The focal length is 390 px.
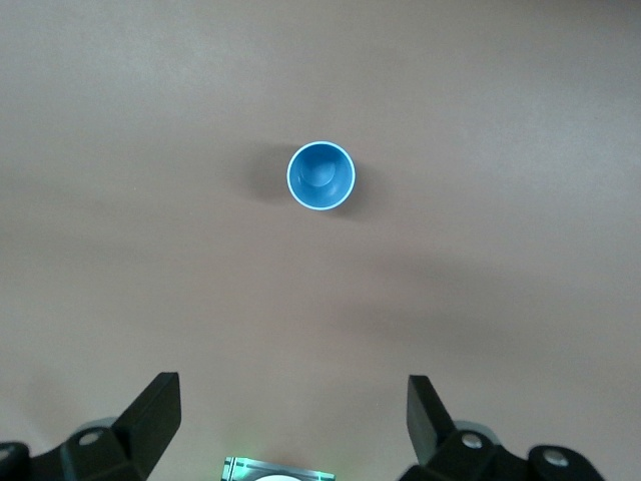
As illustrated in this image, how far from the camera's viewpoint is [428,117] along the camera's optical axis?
0.529 m

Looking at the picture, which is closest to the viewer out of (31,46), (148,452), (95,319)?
(148,452)

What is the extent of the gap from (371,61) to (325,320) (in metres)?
0.374

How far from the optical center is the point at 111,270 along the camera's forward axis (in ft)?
1.875

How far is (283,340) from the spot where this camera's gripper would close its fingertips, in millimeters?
452

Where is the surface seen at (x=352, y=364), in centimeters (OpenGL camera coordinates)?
(4.6, -19.4, -61.5)

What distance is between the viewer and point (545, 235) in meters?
0.572

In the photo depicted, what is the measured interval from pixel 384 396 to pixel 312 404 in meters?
0.117

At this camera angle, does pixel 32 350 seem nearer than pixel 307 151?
No

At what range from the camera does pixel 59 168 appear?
1.751 feet

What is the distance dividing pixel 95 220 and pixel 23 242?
113 mm

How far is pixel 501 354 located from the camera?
2.015 feet

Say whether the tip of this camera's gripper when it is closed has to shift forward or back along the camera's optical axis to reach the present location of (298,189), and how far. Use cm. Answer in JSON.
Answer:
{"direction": "forward", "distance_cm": 35.0}

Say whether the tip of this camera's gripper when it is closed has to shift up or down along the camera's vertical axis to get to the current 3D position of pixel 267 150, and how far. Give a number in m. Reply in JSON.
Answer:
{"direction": "up", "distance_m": 0.186}

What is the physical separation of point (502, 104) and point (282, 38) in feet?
1.011

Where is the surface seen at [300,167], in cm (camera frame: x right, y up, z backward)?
(-3.1, 10.4, -54.3)

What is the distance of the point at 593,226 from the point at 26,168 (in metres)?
0.818

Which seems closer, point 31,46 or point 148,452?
point 148,452

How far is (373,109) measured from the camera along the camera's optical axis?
20.69 inches

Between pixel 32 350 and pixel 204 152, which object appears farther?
pixel 32 350

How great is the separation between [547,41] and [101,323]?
2.468ft

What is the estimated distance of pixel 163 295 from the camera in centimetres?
58.3

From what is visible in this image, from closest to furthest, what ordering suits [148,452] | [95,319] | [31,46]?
[148,452] < [31,46] < [95,319]

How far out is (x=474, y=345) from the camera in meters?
0.610

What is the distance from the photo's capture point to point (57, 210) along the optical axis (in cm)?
54.8

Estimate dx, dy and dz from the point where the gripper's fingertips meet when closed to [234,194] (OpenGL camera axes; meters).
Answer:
(-0.114, 0.127, -0.386)

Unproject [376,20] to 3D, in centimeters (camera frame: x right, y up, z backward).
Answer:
(6.9, 28.7, -49.8)
